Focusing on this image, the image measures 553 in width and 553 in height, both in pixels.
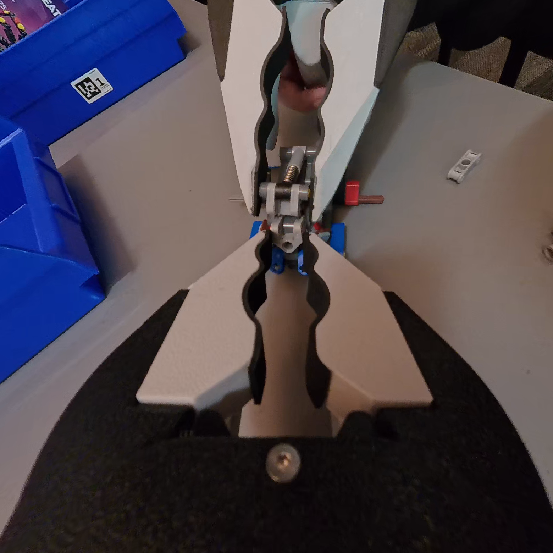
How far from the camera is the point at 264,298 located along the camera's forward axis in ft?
0.37

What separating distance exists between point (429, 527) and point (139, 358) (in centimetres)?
6.8

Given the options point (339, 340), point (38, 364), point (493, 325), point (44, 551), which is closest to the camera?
point (44, 551)

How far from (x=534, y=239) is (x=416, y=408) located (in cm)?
13.9

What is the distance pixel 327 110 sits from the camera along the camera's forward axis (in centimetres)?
12.6

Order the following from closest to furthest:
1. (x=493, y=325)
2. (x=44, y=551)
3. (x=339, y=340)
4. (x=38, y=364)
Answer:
(x=44, y=551), (x=339, y=340), (x=493, y=325), (x=38, y=364)

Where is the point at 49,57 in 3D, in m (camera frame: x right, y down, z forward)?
(-0.274, -0.265, 0.345)

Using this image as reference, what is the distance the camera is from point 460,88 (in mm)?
197

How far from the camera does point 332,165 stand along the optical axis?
130mm

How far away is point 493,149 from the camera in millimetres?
170

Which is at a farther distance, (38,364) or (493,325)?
(38,364)

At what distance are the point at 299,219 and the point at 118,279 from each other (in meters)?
0.16

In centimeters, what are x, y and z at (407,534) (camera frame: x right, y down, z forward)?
(1.9, 3.8, 4.3)

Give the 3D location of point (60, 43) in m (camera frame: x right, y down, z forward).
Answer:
(-0.257, -0.278, 0.339)

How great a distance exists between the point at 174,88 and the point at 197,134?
0.332 feet

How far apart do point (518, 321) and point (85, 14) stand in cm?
50.8

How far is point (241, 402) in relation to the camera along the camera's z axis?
7.4 cm

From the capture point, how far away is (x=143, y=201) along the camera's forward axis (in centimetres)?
25.6

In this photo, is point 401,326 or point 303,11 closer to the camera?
point 401,326

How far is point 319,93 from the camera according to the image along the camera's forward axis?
0.18 m

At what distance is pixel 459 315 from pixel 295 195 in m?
0.10

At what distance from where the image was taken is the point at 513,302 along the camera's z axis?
0.14 m
